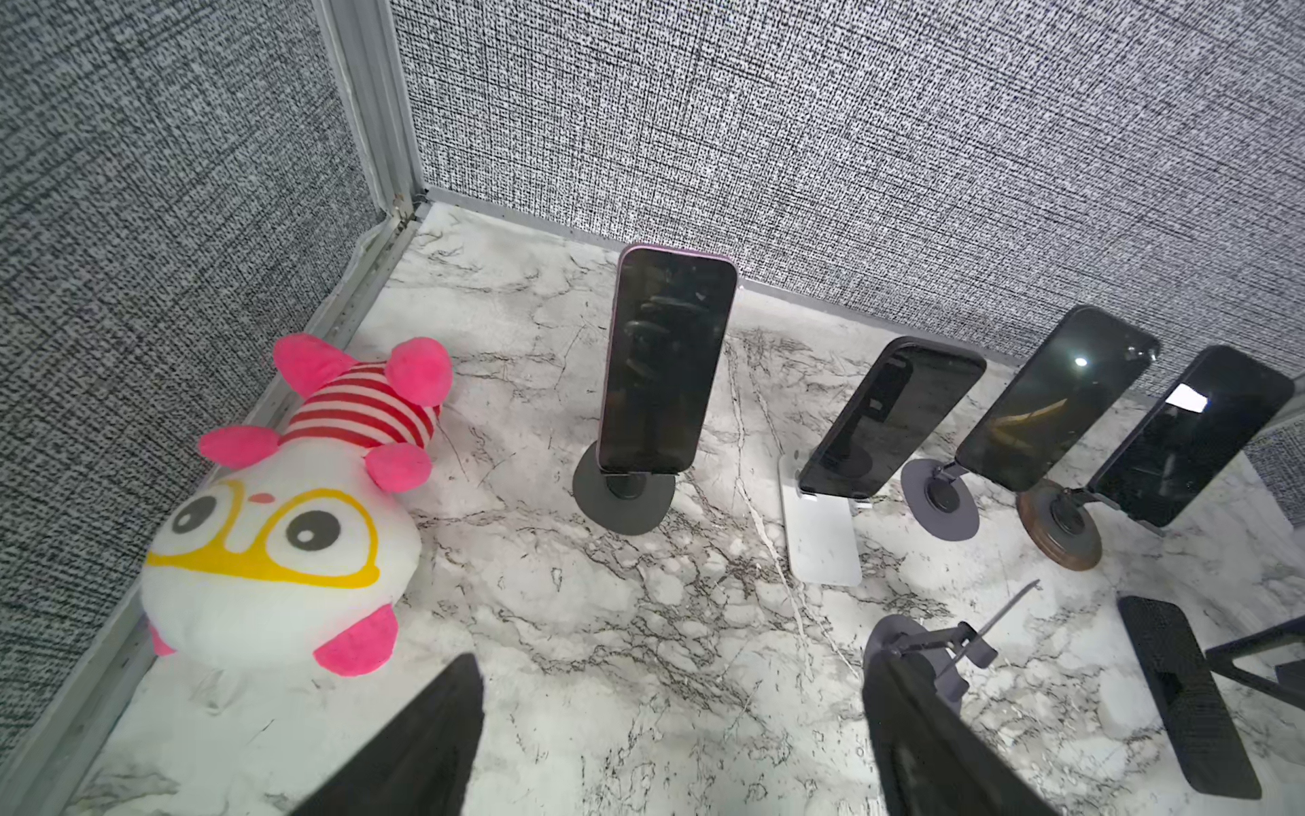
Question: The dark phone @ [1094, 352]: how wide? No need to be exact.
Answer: roughly 0.07 m

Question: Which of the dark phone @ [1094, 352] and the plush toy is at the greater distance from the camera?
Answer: the dark phone

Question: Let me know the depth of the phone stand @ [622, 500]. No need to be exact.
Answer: roughly 0.37 m

